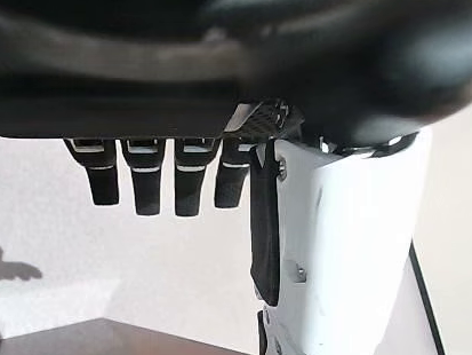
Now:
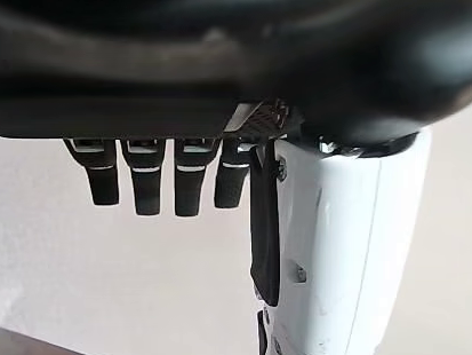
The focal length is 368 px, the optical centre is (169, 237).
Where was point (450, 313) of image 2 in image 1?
out of view
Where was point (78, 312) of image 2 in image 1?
[174, 302]
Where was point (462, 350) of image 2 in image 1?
out of view
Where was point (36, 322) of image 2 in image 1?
[135, 313]
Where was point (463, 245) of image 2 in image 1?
out of view
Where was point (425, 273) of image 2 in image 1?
out of view
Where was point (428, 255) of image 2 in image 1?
out of view
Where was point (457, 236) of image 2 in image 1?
out of view
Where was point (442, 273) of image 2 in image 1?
out of view
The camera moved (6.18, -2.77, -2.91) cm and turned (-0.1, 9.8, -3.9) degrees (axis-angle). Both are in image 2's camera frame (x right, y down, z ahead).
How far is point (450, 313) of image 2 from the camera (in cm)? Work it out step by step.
Same point in image 1: out of view, so can't triangulate
Estimated depth ≈ 134.4 cm
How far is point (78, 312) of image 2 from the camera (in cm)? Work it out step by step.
Same point in image 1: (174, 302)
Lens distortion: small
With the camera's turn undone = (174, 302) rotated by (0.1, -9.8, 3.9) degrees = (106, 300)
Disparity in x = 106 − 78 = 28 px
Pixels from centre = 106 − 169 = -63 px
Depth = (focal length × move right − pixels from centre × move ahead) / disparity = (368 × 6.18 − (-63) × (-2.91)) / 28 = (2274.24 − 183.33) / 28 = 2090.91 / 28 = 74.7 cm
